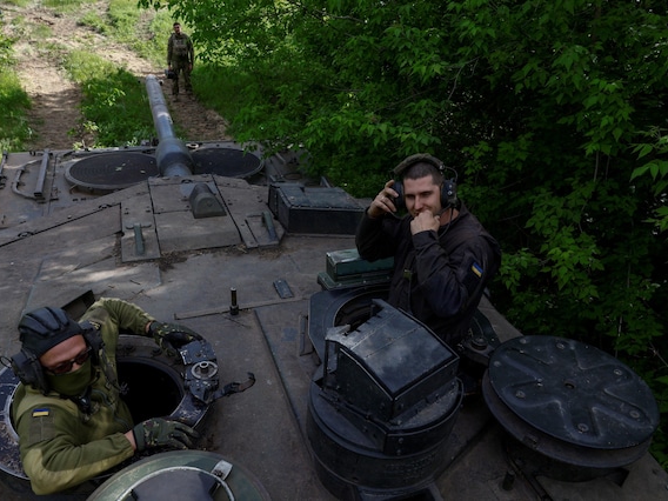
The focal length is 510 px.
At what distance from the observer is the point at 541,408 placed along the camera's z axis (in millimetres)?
2955

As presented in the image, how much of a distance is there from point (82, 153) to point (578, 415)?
29.0ft

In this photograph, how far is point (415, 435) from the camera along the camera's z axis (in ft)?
8.32

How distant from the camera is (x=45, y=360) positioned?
2758mm

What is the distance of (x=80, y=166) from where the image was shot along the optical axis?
26.9 feet

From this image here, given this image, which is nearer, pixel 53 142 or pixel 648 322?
pixel 648 322

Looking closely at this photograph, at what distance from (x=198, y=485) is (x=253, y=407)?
1132 millimetres

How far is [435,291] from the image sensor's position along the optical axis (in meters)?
3.02

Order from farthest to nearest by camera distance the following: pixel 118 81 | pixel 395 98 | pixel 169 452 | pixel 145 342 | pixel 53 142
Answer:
pixel 118 81
pixel 53 142
pixel 395 98
pixel 145 342
pixel 169 452

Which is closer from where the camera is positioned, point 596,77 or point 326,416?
point 326,416

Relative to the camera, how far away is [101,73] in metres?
19.6

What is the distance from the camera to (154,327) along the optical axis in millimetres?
3660

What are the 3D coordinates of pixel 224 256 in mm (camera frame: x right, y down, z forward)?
(-1109, 66, 5191)

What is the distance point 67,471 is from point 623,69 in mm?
5888

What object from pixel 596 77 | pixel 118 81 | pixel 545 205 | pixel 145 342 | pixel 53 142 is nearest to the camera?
pixel 145 342

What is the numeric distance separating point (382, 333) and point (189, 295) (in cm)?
239

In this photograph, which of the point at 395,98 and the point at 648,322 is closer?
the point at 648,322

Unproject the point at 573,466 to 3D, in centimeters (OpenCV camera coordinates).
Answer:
(132, 119, 280)

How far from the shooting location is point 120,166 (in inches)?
331

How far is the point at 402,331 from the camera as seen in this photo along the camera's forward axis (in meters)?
2.71

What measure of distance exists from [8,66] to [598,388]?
2283 cm

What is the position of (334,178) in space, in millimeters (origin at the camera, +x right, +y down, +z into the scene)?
(10, -1101, 7806)

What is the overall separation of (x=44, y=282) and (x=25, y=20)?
27483mm
